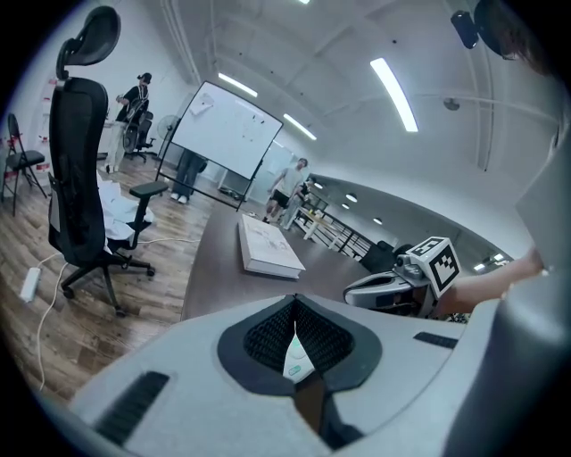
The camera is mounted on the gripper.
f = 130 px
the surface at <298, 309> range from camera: 0.10 m
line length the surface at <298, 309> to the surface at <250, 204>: 4.23 m
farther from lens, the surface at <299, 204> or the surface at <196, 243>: the surface at <299, 204>
